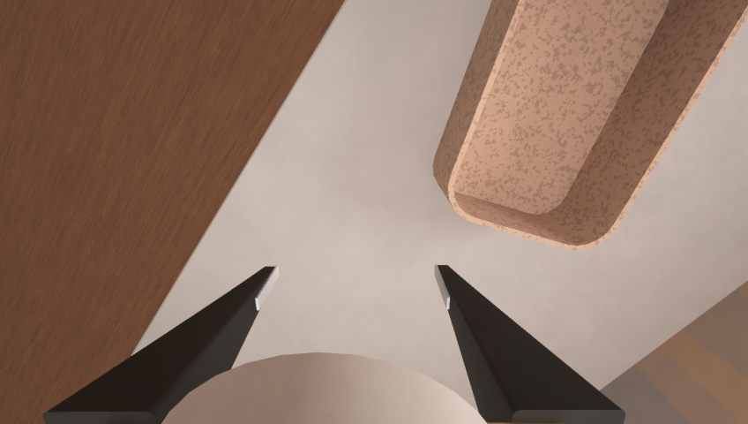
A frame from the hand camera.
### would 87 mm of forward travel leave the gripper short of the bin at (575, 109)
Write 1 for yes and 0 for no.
1

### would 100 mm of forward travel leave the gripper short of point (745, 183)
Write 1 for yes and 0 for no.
1

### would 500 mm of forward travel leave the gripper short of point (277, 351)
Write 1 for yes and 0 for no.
0

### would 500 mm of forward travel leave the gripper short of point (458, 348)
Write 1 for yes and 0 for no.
0

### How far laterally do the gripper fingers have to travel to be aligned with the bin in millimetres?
right by 205 mm

